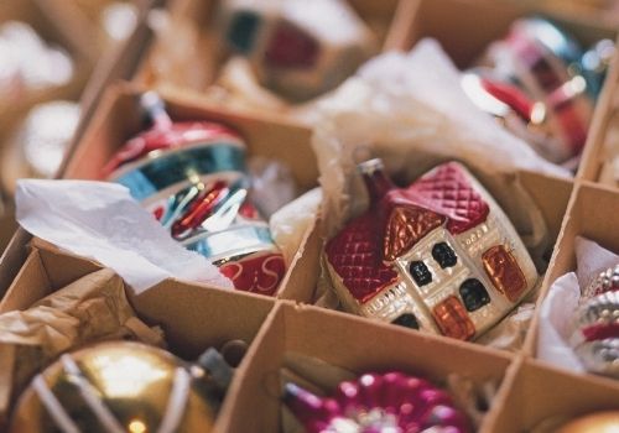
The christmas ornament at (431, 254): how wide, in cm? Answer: Looks like 6.1 cm.
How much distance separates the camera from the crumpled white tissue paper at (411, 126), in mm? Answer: 518 mm.
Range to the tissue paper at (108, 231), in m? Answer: The camera is 0.481 m from the tissue paper at (108, 231).
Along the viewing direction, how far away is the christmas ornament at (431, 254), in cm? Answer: Roughly 46.6 cm from the viewpoint.
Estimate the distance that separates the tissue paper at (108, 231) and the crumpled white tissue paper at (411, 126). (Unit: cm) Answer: approx 10.7 cm
